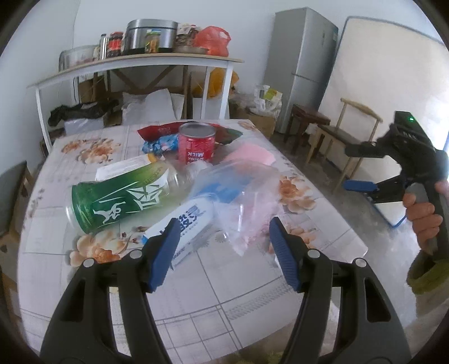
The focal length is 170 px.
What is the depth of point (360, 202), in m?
1.139
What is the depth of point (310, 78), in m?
1.539
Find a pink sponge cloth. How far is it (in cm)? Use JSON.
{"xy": [251, 152], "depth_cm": 37.7}
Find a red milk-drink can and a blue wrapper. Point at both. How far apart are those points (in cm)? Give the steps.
Red milk-drink can: at (197, 137), depth ≈ 26.7 cm
Blue wrapper: at (165, 143), depth ≈ 35.2 cm
Offset across the image ≈ 8.4 cm
Depth offset = 35.2 - 26.7 = 8.5 cm
Total distance = √(offset across the image² + depth offset²) = √(8.4² + 8.5²) = 12.0 cm
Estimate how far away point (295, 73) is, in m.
1.472
